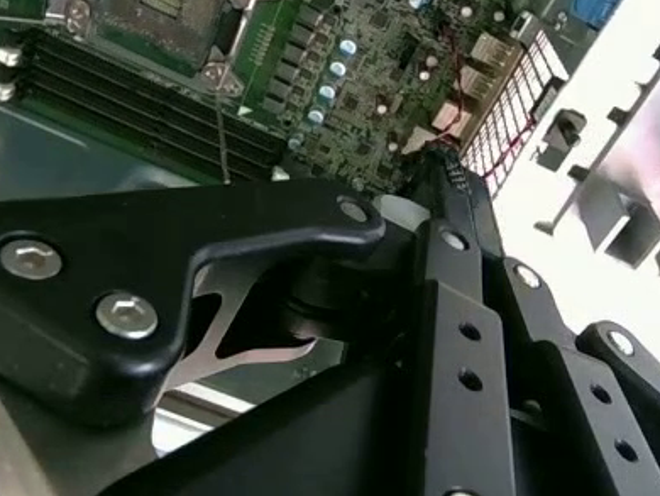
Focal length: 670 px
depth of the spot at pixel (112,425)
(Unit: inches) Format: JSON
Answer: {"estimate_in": 3.0}
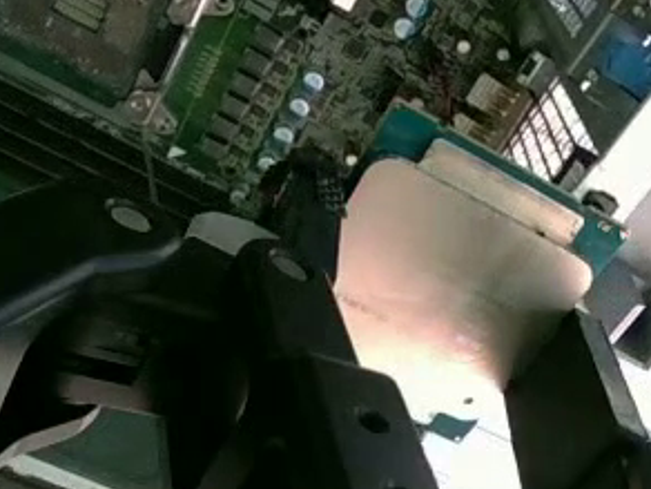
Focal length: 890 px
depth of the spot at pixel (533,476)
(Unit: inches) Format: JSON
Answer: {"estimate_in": 5.5}
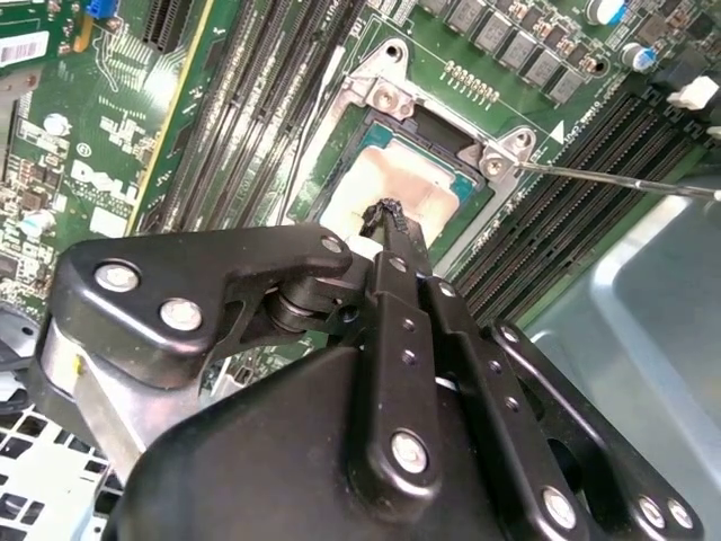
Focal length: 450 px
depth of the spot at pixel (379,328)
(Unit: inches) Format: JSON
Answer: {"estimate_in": 3.5}
